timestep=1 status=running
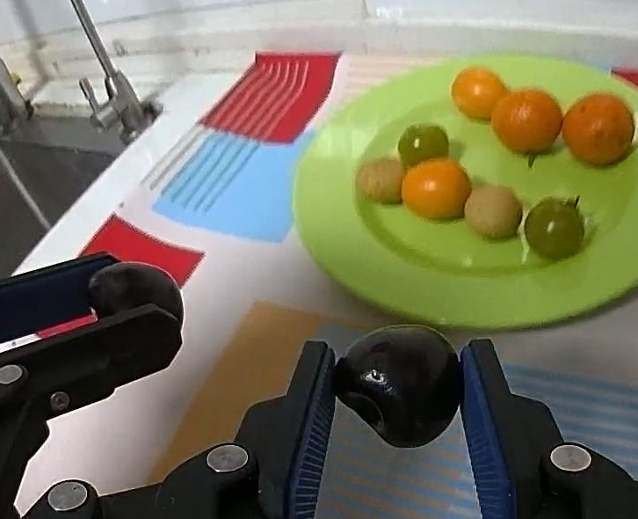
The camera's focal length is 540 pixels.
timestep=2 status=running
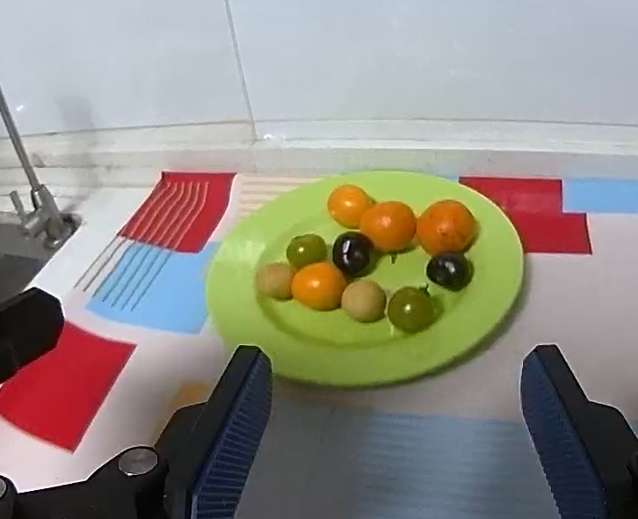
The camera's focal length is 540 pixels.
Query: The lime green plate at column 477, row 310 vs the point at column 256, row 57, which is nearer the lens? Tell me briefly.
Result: The lime green plate at column 477, row 310 is nearer the lens.
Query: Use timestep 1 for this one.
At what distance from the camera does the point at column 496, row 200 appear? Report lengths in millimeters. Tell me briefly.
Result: The depth is 241mm.
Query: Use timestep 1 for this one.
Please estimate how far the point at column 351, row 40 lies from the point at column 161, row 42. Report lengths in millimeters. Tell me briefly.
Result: It's about 222mm.
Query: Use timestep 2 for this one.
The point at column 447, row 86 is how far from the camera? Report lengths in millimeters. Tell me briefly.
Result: Somewhere near 404mm.
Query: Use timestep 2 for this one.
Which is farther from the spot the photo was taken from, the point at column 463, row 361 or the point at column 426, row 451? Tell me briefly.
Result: Probably the point at column 463, row 361.
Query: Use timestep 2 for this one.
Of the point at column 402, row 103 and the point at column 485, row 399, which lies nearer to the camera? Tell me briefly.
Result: The point at column 485, row 399 is closer.
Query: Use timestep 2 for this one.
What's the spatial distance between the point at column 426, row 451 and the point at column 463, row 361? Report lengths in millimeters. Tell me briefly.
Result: Straight line: 65mm.
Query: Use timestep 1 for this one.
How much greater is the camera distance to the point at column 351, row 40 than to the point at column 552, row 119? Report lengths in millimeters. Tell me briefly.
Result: Depth difference is 130mm.
